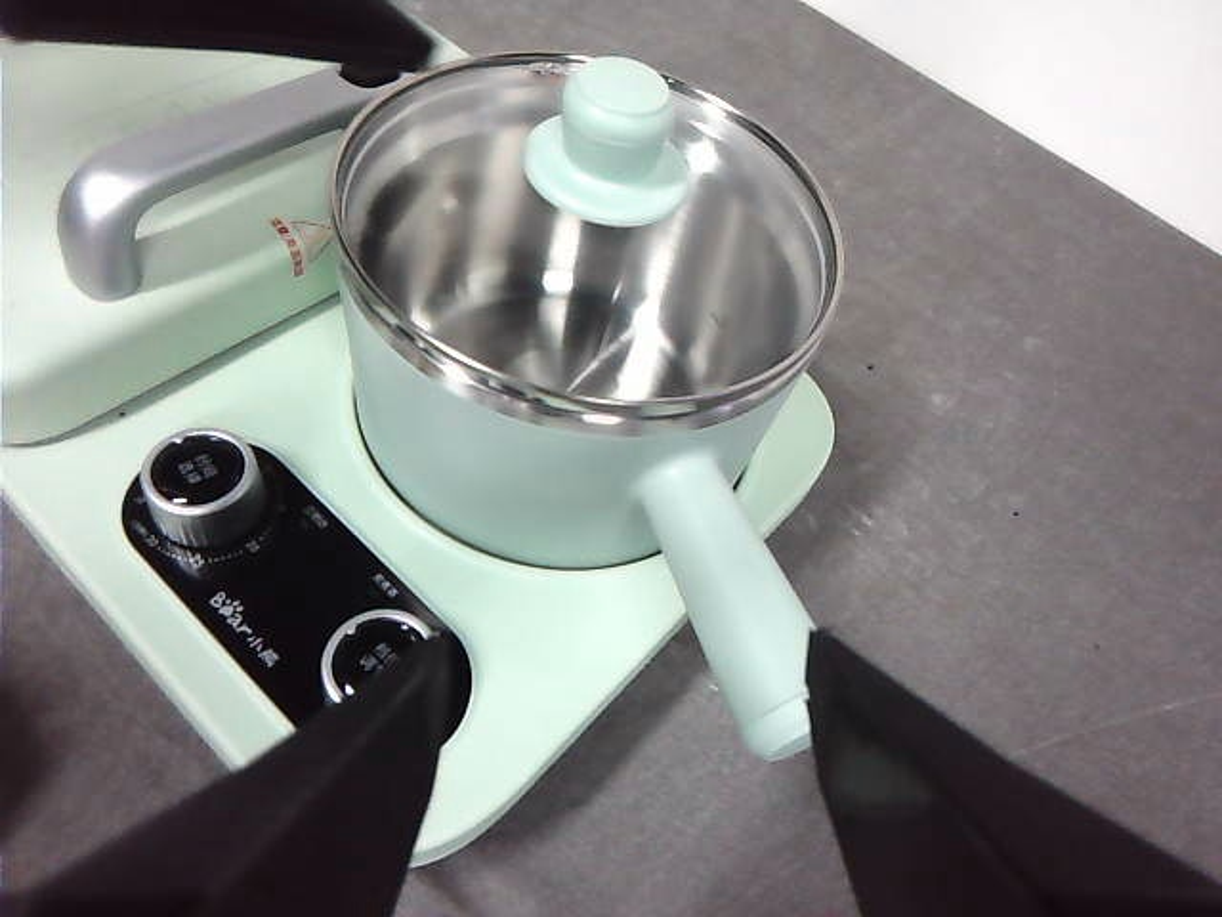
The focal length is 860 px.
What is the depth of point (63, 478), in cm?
27.6
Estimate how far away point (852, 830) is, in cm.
10.3
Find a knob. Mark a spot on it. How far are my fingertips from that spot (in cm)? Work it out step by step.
Where the fingertips would meet: pixel (632, 662), depth ≈ 12.3 cm
Knob: pixel (201, 482), depth ≈ 26.3 cm
Forward = object depth - fingertip depth = 26.3 - 12.3 = 14.0 cm
Right of the fingertips ≈ -13.0 cm
Down from the fingertips ≈ -2.1 cm
Straight-line distance = √(forward² + right² + down²) = √(14.0² + (-13.0)² + (-2.1)²) = 19.2 cm
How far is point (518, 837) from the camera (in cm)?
29.3
